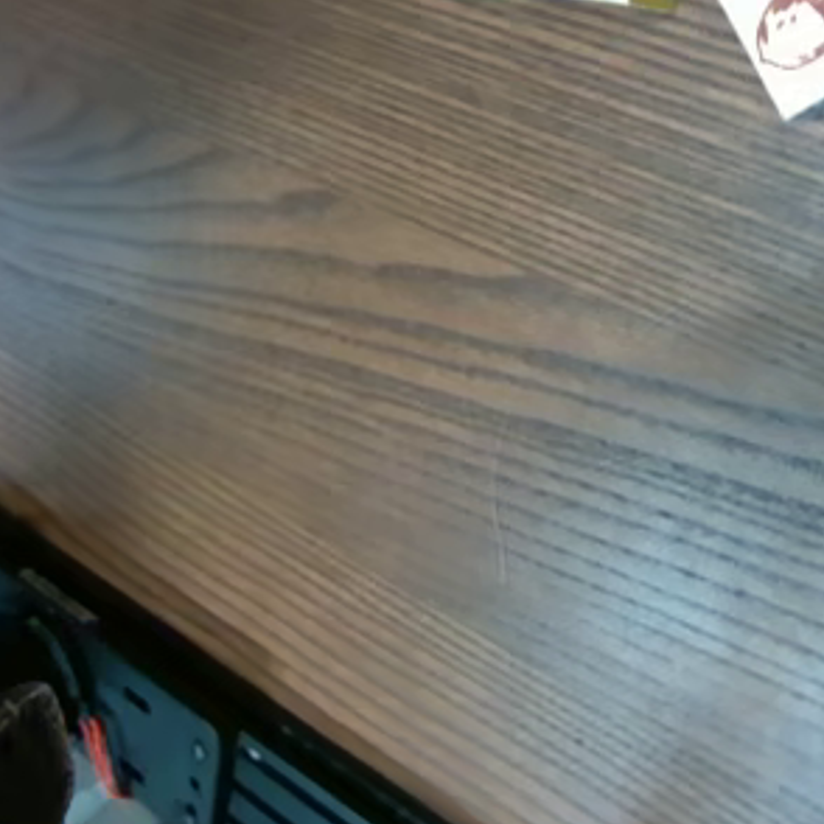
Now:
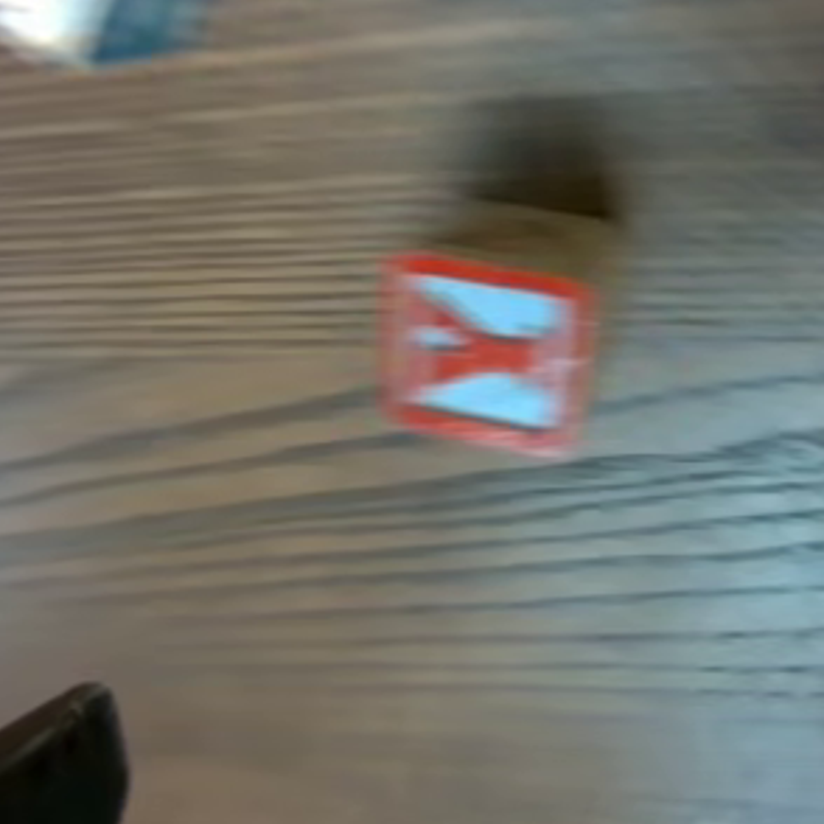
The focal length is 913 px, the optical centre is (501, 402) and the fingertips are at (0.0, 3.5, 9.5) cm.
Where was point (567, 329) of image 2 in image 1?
out of view
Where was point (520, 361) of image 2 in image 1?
out of view
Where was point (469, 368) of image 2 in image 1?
out of view
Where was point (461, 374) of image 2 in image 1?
out of view
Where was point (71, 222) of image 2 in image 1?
[643, 194]
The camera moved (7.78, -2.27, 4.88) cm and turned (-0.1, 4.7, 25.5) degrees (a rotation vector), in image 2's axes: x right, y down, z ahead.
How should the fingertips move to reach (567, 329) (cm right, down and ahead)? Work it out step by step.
Same point in image 1: out of view, so can't triangulate
Depth by eye ≈ 13.0 cm
Right of the camera = (x - centre x) * depth / focal length = (567 - 501) * 13.0 / 913 = 0.9 cm
Down from the camera = (y - centre y) * depth / focal length = (329 - 402) * 13.0 / 913 = -1.0 cm
Offset = (right, down, depth) - fingertips = (0.9, -1.0, 13.0) - (0.0, 3.5, 9.5) = (0.9, -4.5, 3.5) cm
Between the fingers? no
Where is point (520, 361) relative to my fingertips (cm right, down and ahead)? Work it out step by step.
Same point in image 1: out of view, so can't triangulate
Depth by eye ≈ 13.4 cm
Right of the camera = (x - centre x) * depth / focal length = (520 - 501) * 13.4 / 913 = 0.3 cm
Down from the camera = (y - centre y) * depth / focal length = (361 - 402) * 13.4 / 913 = -0.6 cm
Offset = (right, down, depth) - fingertips = (0.3, -0.6, 13.4) - (0.0, 3.5, 9.5) = (0.3, -4.1, 3.9) cm
Between the fingers? no
